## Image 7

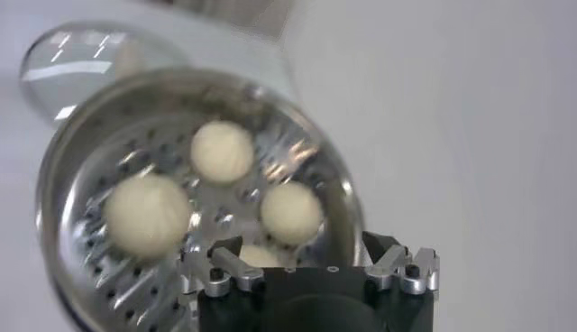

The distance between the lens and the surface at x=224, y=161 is 13.1 inches.
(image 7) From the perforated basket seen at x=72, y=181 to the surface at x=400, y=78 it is 19.6 inches.
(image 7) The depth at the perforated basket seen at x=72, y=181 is 10.4 inches.
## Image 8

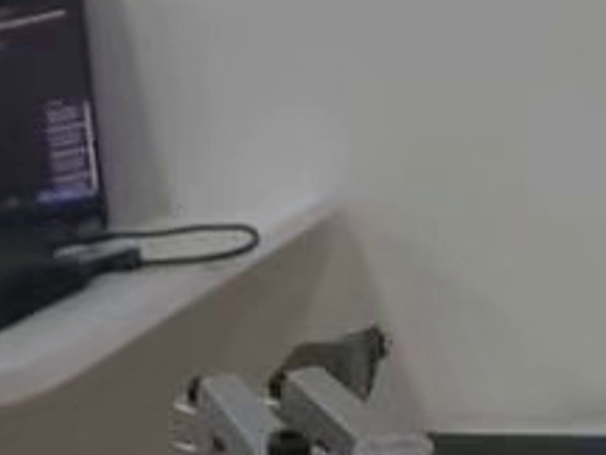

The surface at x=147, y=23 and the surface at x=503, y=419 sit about 17.2 inches from each other.
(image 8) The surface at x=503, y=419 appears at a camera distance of 29.3 inches.
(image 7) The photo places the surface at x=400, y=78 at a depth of 20.5 inches.
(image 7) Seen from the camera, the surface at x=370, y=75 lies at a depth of 22.7 inches.
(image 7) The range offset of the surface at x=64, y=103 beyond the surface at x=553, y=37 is 4.6 inches.
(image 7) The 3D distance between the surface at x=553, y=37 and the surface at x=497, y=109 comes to 3.8 inches.
